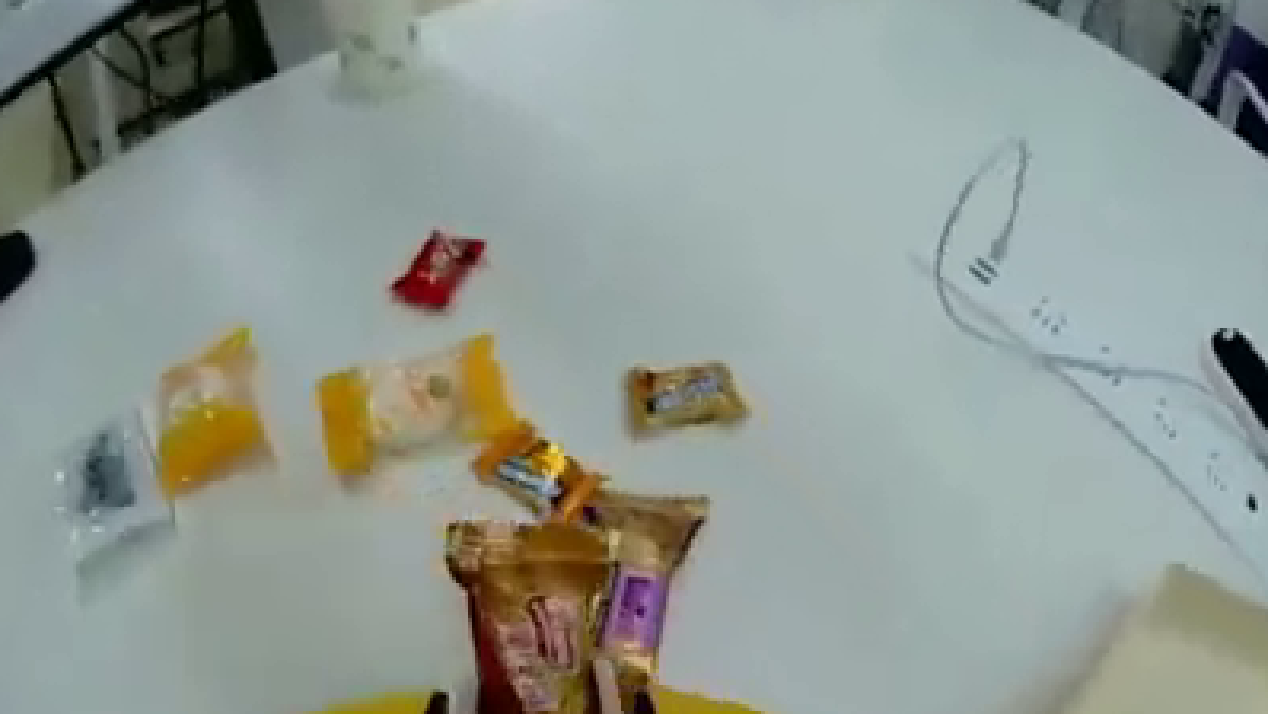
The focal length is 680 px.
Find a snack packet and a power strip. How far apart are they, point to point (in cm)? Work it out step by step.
Snack packet: pixel (444, 400), depth ≈ 24.8 cm
Power strip: pixel (1030, 320), depth ≈ 26.9 cm
Offset across the image ≈ 27.8 cm
Depth offset = 26.9 − 24.8 = 2.1 cm
Total distance = √(offset across the image² + depth offset²) = √(27.8² + 2.1²) = 27.9 cm
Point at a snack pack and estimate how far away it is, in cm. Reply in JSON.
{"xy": [208, 425], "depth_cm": 24.3}
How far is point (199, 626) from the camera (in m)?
0.21
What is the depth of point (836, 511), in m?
0.22
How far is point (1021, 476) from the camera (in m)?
0.22
